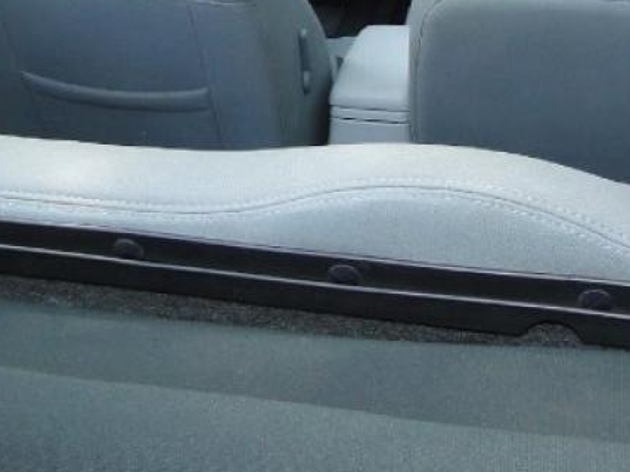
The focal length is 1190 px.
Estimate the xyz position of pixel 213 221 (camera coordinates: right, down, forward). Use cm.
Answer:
(-10, -1, 115)

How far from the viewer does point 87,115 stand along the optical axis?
2.33 meters

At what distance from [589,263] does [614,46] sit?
0.77 metres

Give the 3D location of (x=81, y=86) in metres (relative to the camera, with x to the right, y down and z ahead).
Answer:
(-0.45, -0.29, 2.27)

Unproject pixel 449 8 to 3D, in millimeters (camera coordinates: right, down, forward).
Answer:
(205, -348, 1790)

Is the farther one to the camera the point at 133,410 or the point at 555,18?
the point at 555,18

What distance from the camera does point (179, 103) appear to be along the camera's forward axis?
2224mm

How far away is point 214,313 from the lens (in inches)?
50.2

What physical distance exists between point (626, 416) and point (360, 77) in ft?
4.78

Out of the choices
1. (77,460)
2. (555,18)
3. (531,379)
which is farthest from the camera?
(555,18)

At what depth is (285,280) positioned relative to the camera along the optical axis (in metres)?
1.18

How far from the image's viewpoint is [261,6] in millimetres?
2055

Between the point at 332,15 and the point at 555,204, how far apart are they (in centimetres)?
325

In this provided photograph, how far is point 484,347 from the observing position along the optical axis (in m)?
1.18

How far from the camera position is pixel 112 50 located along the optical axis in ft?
7.11

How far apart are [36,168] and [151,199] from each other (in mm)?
145

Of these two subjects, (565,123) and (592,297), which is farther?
(565,123)

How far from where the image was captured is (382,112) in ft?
7.77

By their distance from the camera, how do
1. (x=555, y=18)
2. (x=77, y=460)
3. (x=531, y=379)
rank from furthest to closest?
(x=555, y=18) > (x=531, y=379) > (x=77, y=460)

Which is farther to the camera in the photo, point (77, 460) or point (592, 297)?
point (592, 297)

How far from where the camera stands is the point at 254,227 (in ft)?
3.76

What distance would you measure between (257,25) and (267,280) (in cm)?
96

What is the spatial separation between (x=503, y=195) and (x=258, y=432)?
1.09 ft
